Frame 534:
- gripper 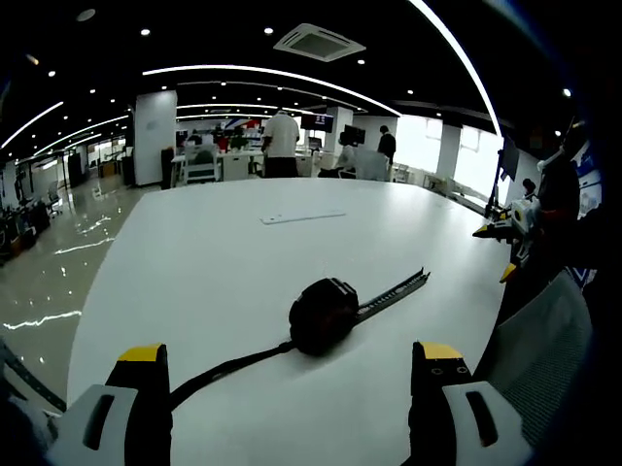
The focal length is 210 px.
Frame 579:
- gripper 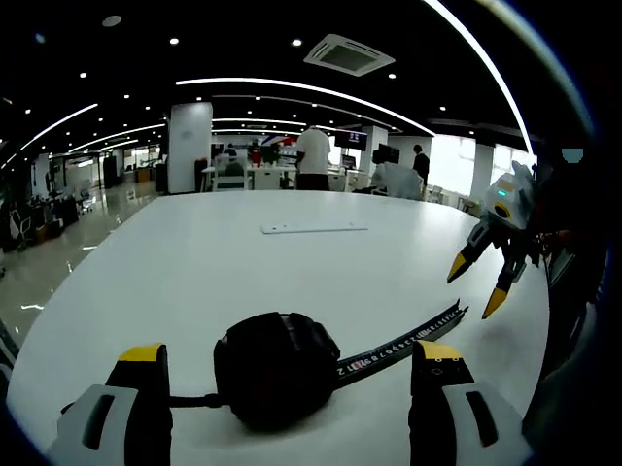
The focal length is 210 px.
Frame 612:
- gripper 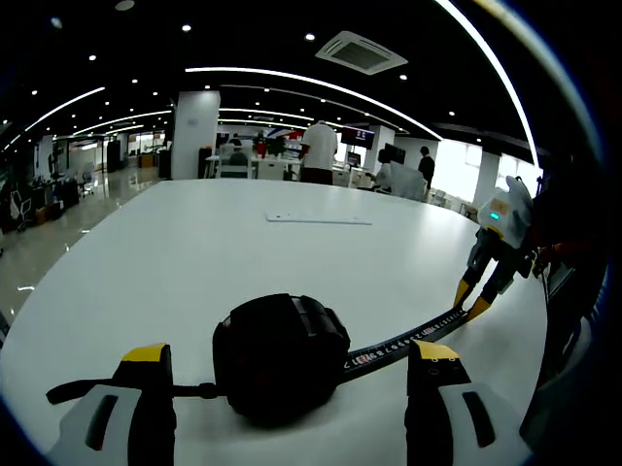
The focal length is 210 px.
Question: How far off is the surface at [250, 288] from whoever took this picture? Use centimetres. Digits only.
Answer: 24

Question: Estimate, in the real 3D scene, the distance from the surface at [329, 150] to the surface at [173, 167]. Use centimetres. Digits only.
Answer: 393

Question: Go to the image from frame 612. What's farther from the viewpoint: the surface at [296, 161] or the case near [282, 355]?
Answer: surface at [296, 161]

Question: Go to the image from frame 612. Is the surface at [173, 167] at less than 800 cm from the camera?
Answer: yes

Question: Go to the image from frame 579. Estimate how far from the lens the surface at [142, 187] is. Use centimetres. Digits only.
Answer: 407

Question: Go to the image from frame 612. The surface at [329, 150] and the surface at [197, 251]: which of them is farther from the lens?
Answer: surface at [329, 150]

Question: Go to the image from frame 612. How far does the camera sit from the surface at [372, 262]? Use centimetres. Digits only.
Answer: 34

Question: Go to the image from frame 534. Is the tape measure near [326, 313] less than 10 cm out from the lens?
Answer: no

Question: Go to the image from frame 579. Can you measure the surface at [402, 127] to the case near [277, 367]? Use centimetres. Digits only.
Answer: 733

